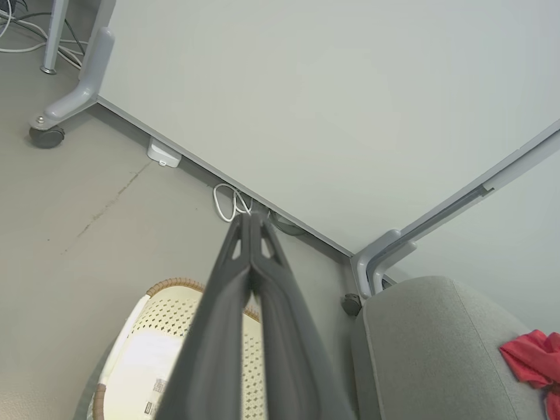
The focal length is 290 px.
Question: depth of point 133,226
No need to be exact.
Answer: 0.63 meters

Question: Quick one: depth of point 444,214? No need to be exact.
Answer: 0.89 meters

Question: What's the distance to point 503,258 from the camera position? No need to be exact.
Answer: 0.98 meters

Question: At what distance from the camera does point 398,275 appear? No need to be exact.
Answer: 1.07 meters

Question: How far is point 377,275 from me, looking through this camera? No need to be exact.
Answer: 1.03 meters

